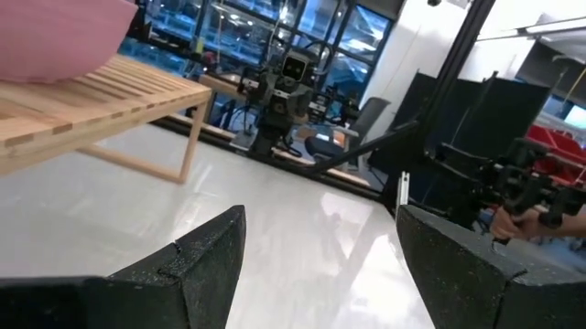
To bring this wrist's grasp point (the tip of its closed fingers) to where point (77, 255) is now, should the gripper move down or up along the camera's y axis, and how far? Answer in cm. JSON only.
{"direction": "down", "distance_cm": 7.2}

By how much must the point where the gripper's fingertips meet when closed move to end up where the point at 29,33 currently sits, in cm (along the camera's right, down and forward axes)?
(-15.8, -9.4, 5.4)

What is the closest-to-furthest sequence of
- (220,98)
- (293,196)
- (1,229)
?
(1,229) → (293,196) → (220,98)

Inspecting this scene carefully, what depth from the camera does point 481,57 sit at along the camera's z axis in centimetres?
433.1

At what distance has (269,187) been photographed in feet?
2.139

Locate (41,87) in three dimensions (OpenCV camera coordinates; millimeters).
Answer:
(-170, -54, 197)

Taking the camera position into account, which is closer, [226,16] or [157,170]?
[157,170]

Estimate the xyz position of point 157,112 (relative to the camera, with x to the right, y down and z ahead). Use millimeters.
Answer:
(-135, -54, 290)

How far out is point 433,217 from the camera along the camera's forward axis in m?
0.092

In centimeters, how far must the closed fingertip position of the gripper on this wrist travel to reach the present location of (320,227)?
46.7

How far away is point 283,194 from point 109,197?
33.2 cm

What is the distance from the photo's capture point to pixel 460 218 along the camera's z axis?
0.880 metres

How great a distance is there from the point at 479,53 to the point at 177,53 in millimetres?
4435

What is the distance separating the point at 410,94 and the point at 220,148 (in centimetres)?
444.3

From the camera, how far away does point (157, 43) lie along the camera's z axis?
4.231 metres

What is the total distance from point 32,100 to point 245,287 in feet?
0.889

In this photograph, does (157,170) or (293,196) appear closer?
(157,170)

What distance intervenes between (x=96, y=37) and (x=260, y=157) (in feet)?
1.946

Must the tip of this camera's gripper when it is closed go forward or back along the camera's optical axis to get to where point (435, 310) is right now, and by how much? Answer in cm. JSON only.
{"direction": "back", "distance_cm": 2.6}

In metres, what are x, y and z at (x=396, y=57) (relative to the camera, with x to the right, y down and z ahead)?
(1.551, -1.721, 4.571)

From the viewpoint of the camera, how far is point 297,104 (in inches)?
22.48

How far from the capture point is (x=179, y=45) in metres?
4.282

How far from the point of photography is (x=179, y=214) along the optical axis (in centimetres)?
43.6

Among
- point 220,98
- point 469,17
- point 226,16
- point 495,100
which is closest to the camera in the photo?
point 469,17

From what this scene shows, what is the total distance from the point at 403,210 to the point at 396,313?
37.2 cm

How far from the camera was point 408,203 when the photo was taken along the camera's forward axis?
866 mm

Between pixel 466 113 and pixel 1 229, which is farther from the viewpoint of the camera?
pixel 466 113
